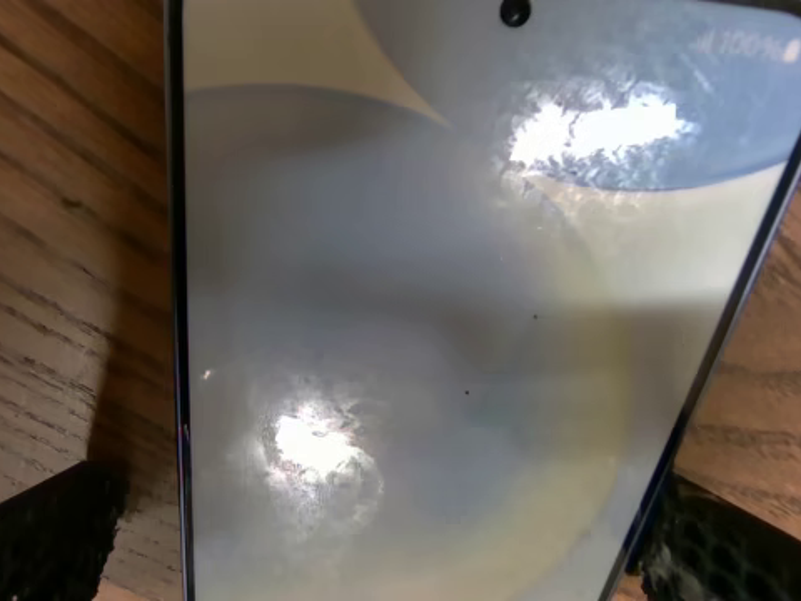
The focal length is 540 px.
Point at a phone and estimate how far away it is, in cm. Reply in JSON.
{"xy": [483, 176], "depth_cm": 7.2}
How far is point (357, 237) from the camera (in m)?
0.07
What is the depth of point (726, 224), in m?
0.07
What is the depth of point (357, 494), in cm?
9.2
